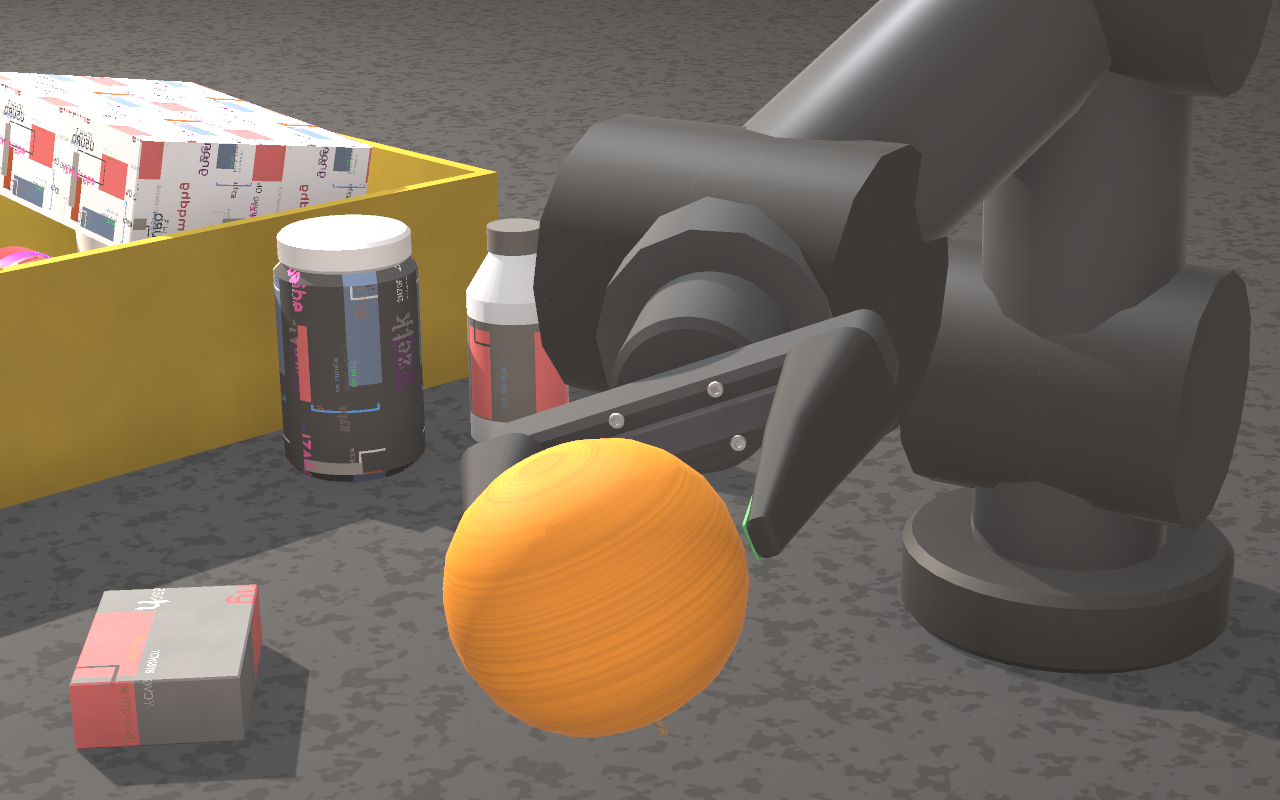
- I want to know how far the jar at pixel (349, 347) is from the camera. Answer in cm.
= 105.1
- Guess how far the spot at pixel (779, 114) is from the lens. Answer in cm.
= 77.1
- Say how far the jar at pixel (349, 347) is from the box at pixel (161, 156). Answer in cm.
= 15.3
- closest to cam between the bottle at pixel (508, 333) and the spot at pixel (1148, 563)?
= spot at pixel (1148, 563)
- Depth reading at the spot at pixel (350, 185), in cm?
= 118.7
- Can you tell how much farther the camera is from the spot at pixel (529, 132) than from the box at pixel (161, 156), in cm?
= 82.8
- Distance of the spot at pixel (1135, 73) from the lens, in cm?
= 79.8
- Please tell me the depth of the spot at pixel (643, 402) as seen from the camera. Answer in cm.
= 65.5
